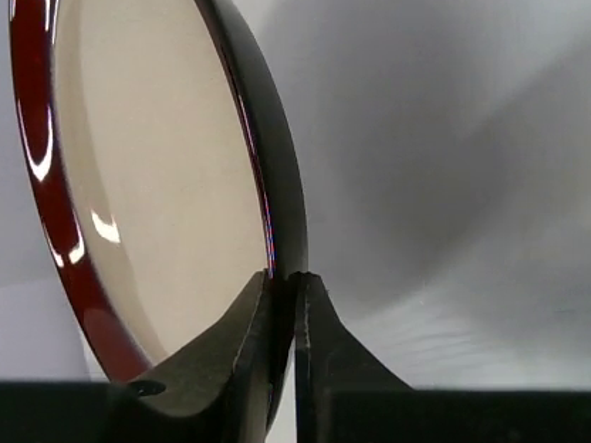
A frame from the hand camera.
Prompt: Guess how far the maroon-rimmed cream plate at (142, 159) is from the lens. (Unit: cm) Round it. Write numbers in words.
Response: Twenty-three centimetres

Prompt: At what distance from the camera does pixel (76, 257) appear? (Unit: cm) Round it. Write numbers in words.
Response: Twenty-eight centimetres

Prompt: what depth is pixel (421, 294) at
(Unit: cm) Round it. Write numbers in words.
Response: Twenty-two centimetres

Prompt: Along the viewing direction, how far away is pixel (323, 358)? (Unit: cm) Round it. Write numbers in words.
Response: Nine centimetres

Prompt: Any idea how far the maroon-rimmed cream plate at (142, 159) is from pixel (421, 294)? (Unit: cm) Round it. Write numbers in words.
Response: Twelve centimetres

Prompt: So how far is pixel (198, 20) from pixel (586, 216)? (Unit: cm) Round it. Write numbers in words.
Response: Thirteen centimetres

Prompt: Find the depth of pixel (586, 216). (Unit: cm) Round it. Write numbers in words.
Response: Sixteen centimetres

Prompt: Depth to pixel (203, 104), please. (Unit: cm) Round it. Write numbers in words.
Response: Eighteen centimetres

